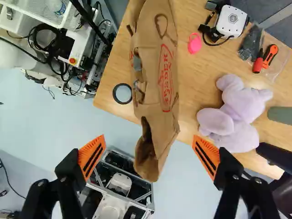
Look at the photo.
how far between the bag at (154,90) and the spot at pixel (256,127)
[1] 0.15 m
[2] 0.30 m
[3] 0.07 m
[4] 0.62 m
4

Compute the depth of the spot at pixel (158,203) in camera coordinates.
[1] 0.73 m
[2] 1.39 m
2

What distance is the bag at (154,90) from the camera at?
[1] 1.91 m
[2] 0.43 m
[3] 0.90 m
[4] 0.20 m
4

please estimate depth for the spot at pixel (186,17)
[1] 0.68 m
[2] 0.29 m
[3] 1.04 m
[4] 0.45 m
4

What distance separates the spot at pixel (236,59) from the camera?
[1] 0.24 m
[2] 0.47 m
2

